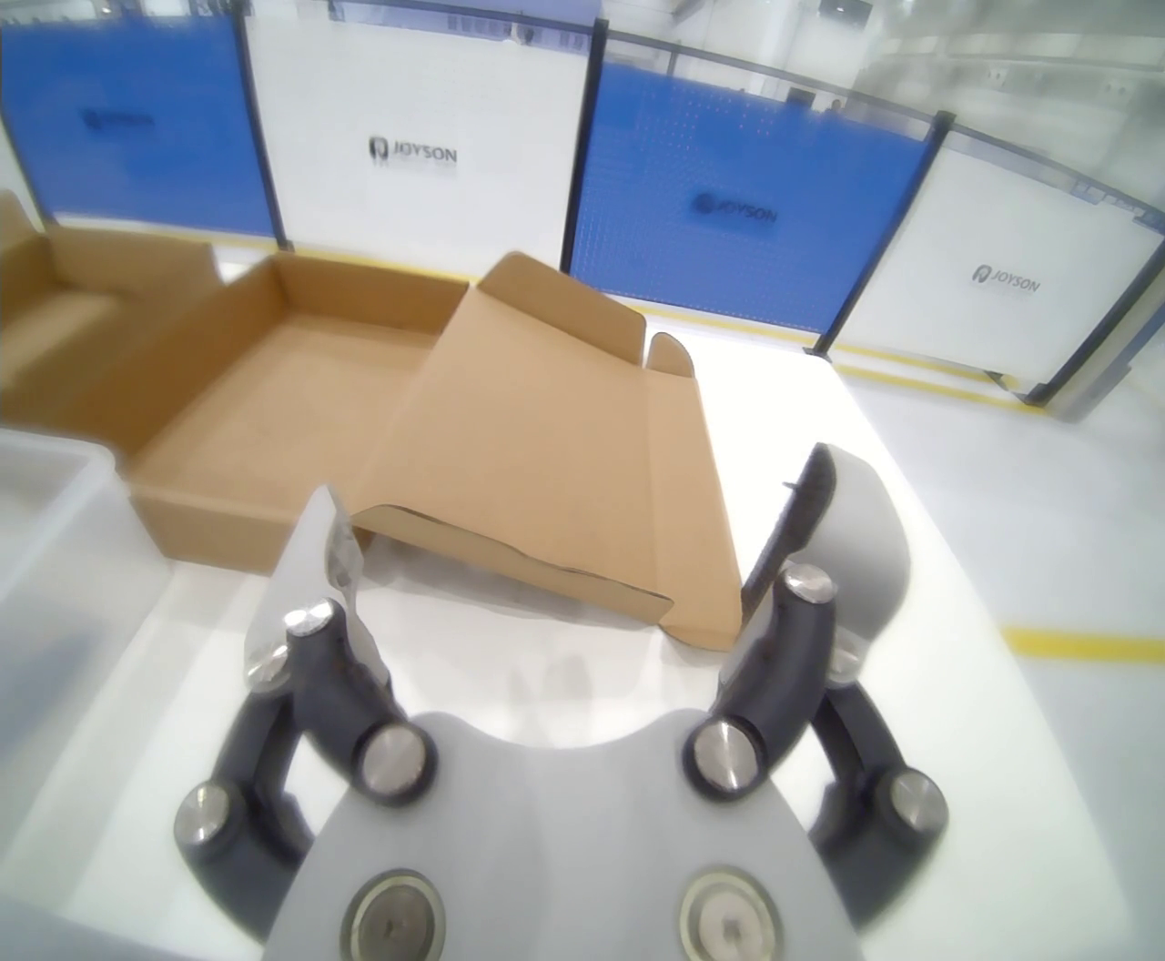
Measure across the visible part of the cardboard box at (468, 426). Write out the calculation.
Real size ≈ 48.4 cm
Edge pixels: (110, 366), (714, 468)
Size in the image = √((714 - 110)² + (468 - 366)²) = 613 px
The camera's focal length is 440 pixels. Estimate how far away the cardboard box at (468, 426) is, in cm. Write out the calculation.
Distance from the camera = focal length · real size / size in the image = 440 · 48.4 / 613 = 34.7 cm
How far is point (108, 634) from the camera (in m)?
0.223
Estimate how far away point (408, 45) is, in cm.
169.0
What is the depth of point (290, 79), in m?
1.789
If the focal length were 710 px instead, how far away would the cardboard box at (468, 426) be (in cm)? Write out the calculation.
Distance from the camera = focal length · real size / size in the image = 710 · 48.4 / 613 = 56.1 cm
